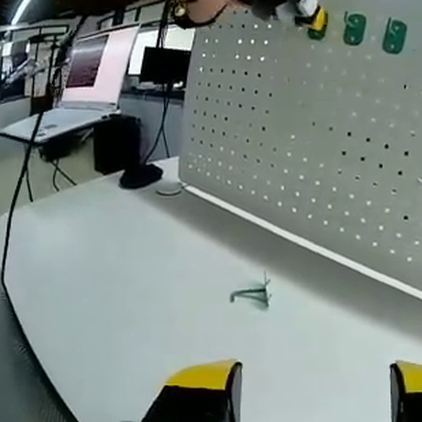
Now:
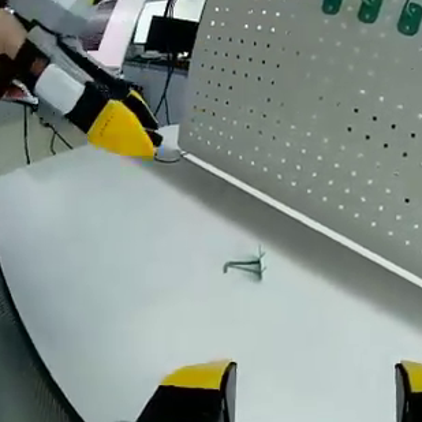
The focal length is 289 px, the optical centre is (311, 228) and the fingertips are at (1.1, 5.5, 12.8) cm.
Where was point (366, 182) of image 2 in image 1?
[365, 203]
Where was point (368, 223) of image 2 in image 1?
[369, 243]
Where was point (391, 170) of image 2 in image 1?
[388, 189]
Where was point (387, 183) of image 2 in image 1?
[385, 203]
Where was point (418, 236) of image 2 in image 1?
[420, 252]
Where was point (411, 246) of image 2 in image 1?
[414, 262]
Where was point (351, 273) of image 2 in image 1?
[356, 294]
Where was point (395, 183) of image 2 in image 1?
[393, 202]
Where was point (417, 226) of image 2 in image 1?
[417, 242]
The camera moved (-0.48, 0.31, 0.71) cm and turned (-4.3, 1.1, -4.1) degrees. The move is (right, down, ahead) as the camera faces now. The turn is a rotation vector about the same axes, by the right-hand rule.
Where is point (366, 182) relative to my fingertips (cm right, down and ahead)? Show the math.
Match in image 1: (365, 203)
Lens distortion: small
Without the rotation = (365, 203) rotated by (4.3, -1.1, 4.1) degrees = (362, 185)
Disparity in x = 362 - 366 = -4 px, too small to triangulate
Depth by eye ≈ 36.2 cm
Right of the camera ≈ 7.0 cm
Down from the camera ≈ -5.9 cm
Offset = (right, down, depth) - fingertips = (7.0, -5.9, 36.2) - (1.1, 5.5, 12.8) = (5.9, -11.4, 23.4) cm
Between the fingers? no
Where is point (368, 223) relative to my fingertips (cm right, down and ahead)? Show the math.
Match in image 1: (369, 243)
Lens distortion: small
Without the rotation = (369, 243) rotated by (4.3, -1.1, 4.1) degrees = (363, 225)
Disparity in x = 363 - 368 = -5 px, too small to triangulate
Depth by eye ≈ 38.2 cm
Right of the camera = (x - centre x) * depth / focal length = (368 - 311) * 38.2 / 289 = 7.5 cm
Down from the camera = (y - centre y) * depth / focal length = (223 - 228) * 38.2 / 289 = -0.7 cm
Offset = (right, down, depth) - fingertips = (7.5, -0.7, 38.2) - (1.1, 5.5, 12.8) = (6.4, -6.2, 25.4) cm
Between the fingers? no
